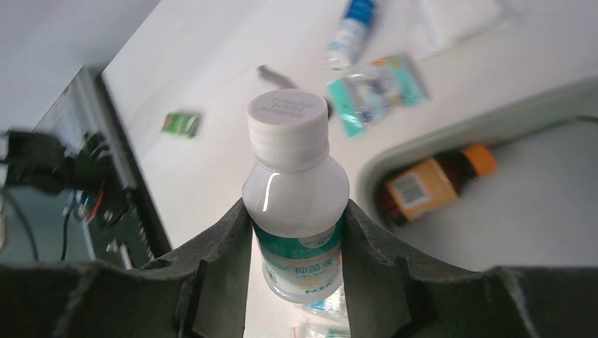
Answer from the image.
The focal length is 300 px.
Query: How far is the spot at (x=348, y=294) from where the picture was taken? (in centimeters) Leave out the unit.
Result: 12.6
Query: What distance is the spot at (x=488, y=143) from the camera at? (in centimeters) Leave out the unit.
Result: 28.0
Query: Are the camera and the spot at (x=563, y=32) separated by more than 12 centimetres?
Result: Yes
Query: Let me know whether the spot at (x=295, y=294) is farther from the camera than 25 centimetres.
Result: No
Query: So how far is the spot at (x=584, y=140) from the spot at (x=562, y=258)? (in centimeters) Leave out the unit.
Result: 10.2
